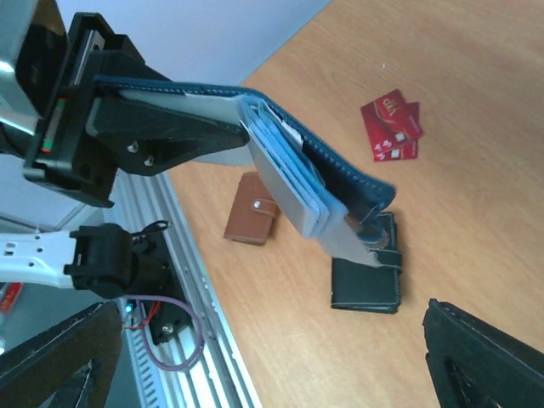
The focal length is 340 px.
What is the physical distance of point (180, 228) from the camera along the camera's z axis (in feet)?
1.85

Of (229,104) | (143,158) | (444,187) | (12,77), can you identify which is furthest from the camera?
(444,187)

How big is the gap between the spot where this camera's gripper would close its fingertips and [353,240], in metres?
0.07

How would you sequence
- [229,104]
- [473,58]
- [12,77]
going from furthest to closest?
[473,58] → [229,104] → [12,77]

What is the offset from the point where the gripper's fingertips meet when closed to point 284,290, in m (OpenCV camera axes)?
(0.018, 0.079, 0.331)

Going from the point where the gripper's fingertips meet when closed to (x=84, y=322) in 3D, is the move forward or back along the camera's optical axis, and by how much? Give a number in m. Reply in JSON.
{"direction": "back", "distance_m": 0.018}

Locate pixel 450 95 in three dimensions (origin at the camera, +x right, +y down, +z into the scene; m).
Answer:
(0.227, -0.133, 0.415)

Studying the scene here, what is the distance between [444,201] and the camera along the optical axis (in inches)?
14.61

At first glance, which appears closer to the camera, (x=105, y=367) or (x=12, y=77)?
(x=105, y=367)

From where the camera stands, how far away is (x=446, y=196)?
0.37m

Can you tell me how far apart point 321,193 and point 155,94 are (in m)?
0.10

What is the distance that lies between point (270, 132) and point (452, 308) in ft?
0.33

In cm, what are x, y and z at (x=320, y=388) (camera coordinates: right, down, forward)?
(5.6, 20.3, 36.0)

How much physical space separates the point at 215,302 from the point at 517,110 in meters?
0.44

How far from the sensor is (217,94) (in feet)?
0.52

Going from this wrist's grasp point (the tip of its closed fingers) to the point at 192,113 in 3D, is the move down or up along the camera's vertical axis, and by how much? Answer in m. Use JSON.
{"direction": "up", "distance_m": 0.080}

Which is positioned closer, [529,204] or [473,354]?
[473,354]

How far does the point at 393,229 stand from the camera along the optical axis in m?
0.37

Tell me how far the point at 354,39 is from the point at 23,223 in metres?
0.75

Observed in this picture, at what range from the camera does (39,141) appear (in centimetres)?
16.3

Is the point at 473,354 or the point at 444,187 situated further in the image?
the point at 444,187

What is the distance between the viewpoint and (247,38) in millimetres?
649

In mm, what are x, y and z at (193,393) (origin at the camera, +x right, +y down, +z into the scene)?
(-99, 250, 432)

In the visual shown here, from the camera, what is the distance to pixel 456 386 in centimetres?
7.9

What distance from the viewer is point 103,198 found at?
0.664 feet

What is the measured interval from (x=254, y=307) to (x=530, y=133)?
0.38 meters

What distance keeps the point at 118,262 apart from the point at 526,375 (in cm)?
44.1
